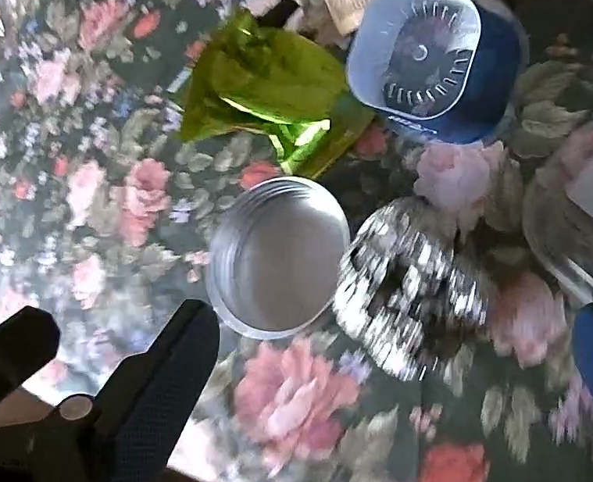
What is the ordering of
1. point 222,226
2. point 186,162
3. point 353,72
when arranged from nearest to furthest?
point 353,72
point 222,226
point 186,162

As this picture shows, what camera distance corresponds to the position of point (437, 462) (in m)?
0.172

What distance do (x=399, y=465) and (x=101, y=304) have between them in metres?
0.199

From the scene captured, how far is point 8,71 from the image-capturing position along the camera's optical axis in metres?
0.421

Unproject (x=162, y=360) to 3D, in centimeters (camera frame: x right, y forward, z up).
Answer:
(-2.8, 9.4, -2.5)

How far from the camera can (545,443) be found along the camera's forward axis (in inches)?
6.06

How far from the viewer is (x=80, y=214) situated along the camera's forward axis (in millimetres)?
320

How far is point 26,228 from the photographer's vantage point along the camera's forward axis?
355 mm

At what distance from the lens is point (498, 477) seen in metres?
0.159

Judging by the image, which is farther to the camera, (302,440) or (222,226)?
(222,226)

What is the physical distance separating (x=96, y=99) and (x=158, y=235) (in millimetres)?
156

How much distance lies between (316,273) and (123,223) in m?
0.142

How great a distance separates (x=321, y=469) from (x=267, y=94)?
17.2 centimetres

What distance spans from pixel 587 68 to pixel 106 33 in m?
0.384

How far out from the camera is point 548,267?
17.1cm

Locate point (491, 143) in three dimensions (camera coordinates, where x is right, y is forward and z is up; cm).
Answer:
(8.5, 19.6, 4.2)

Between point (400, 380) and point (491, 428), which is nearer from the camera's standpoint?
point (491, 428)

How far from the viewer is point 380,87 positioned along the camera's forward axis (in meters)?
0.186

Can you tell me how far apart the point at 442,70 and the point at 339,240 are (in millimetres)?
87

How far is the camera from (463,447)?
0.169 metres

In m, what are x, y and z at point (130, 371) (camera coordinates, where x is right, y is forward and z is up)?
(-0.034, 0.091, -0.026)

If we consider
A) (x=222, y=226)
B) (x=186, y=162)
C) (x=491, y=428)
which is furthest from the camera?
(x=186, y=162)

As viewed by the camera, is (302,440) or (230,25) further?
(230,25)
